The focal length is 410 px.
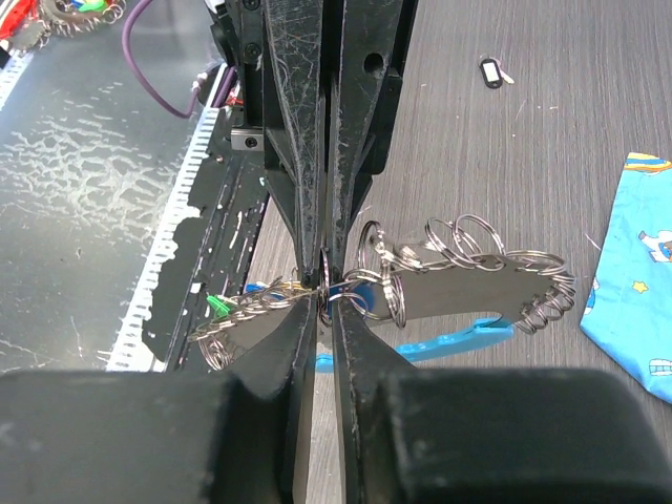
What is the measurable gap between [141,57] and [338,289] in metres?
0.664

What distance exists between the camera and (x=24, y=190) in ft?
1.855

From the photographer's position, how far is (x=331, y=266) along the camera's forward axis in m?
0.146

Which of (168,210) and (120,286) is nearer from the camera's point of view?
(120,286)

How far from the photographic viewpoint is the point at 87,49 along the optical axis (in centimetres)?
66.1

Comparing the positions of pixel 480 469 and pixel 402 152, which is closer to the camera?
pixel 480 469

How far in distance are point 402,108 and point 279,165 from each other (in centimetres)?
40.1

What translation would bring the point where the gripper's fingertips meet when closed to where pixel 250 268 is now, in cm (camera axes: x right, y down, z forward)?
(-9.1, -0.4, 33.3)

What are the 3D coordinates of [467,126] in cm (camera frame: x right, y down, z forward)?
(17.5, -16.5, 52.2)

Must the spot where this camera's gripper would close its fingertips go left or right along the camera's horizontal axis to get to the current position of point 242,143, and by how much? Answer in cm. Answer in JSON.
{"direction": "left", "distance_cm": 4.1}

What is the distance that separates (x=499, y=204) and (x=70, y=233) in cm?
53.4

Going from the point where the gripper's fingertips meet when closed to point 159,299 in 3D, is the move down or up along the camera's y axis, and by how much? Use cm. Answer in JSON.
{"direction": "down", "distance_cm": 3.2}

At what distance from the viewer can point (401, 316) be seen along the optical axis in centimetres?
14.8

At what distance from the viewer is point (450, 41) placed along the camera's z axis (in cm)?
58.0

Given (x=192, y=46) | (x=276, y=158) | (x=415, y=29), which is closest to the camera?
(x=276, y=158)

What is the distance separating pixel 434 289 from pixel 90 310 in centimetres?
46.8

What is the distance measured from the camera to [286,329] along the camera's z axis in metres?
0.109

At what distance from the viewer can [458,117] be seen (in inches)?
20.82

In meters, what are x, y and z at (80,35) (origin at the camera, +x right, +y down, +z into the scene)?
(-0.415, -0.367, 0.676)

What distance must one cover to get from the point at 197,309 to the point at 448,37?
1.654ft

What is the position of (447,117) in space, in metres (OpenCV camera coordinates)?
(0.152, -0.180, 0.531)

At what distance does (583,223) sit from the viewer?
0.455m

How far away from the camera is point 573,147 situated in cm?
49.2

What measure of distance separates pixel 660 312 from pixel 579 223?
119 mm

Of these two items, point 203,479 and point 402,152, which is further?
point 402,152

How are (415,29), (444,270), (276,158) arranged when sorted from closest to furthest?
(444,270) < (276,158) < (415,29)

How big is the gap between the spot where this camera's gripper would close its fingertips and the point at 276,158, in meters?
0.081
